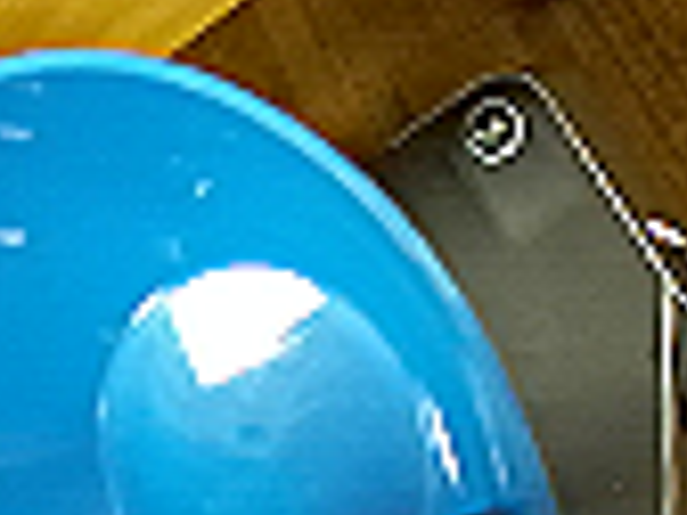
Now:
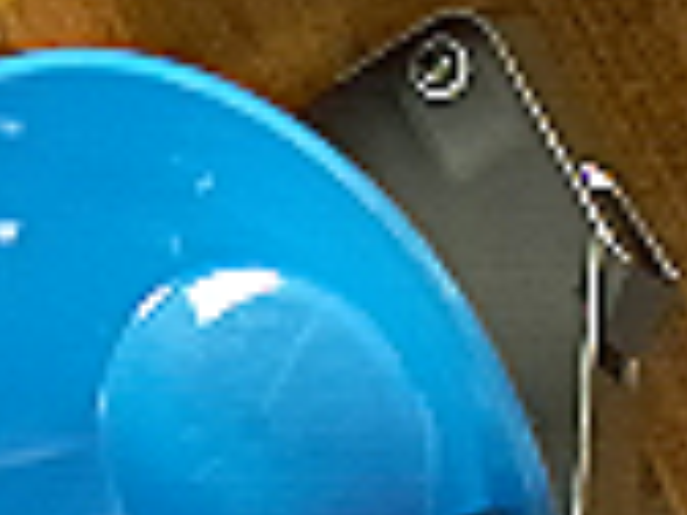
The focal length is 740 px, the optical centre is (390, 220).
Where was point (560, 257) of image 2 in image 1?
[630, 316]
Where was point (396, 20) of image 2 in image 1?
[439, 79]
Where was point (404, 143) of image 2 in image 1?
[461, 204]
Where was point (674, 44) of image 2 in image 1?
out of view
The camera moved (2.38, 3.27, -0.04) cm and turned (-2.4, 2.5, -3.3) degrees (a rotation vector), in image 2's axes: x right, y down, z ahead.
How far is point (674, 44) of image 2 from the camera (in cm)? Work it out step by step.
In image 1: out of view, so can't triangulate
Estimated depth ≈ 82.8 cm
